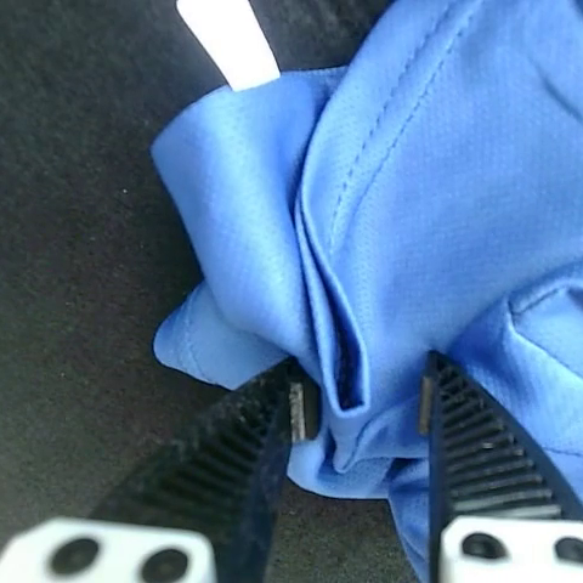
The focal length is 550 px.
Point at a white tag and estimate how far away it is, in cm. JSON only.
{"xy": [228, 43], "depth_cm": 13.5}
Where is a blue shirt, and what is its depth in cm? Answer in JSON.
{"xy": [520, 181], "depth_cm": 12.3}
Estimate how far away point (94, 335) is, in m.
0.171
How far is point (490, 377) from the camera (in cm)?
13.0
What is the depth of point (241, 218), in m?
0.117
